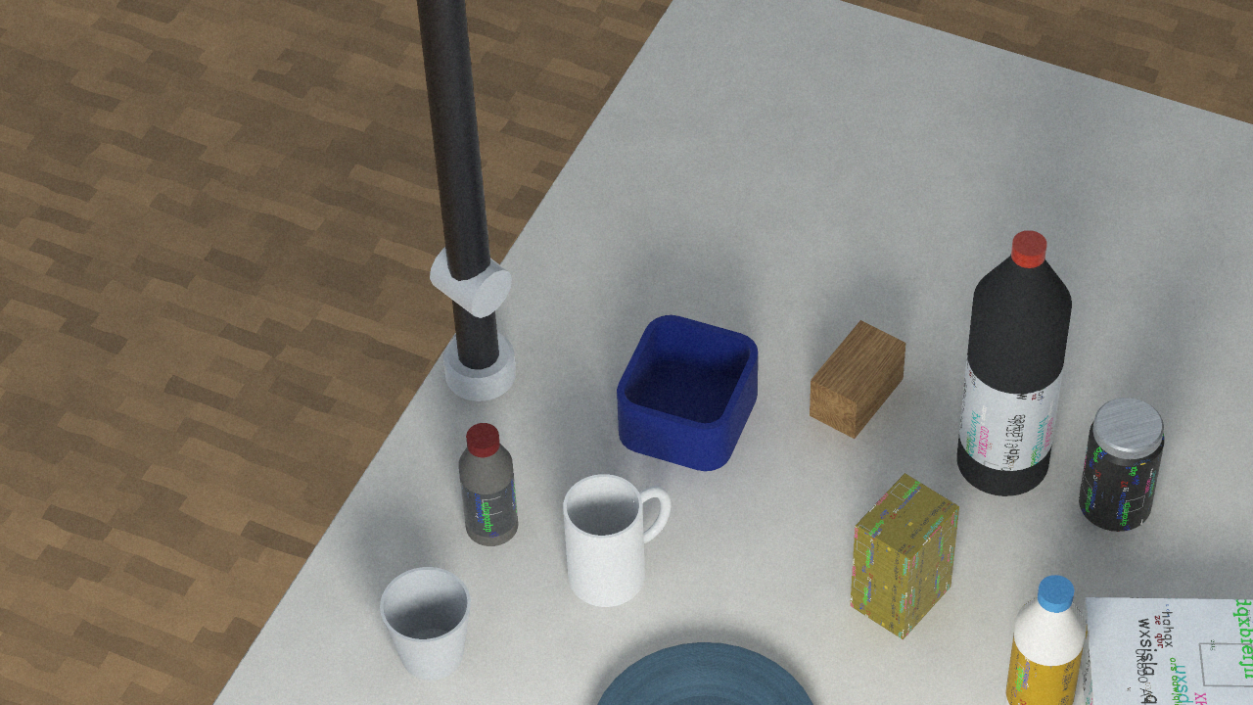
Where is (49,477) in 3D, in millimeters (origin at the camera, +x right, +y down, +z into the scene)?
(-728, 157, 3625)

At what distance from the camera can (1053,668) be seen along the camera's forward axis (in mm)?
2475

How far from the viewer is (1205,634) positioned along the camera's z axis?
254.4 cm

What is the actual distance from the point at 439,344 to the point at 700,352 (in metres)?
0.993

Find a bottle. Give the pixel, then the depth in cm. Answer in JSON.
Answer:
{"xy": [1046, 647], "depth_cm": 245.7}

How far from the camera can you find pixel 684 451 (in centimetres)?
273.3

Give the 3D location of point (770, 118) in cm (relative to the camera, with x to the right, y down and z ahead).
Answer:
(15.3, -24.7, 304.1)

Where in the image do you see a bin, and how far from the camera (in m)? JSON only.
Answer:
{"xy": [687, 393], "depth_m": 2.805}

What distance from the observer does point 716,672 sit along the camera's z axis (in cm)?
258.8

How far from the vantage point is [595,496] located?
263.3cm

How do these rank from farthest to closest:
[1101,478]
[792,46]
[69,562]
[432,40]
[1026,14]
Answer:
[1026,14], [69,562], [792,46], [1101,478], [432,40]

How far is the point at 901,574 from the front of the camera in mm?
2547

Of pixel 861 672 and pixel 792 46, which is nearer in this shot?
pixel 861 672

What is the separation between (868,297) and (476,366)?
1.332 ft

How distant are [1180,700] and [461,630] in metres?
0.633

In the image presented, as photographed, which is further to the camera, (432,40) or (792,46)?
(792,46)

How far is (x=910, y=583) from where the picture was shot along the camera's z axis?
2.555m

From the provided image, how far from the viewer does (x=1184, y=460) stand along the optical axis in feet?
8.991

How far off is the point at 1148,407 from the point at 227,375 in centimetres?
148.3
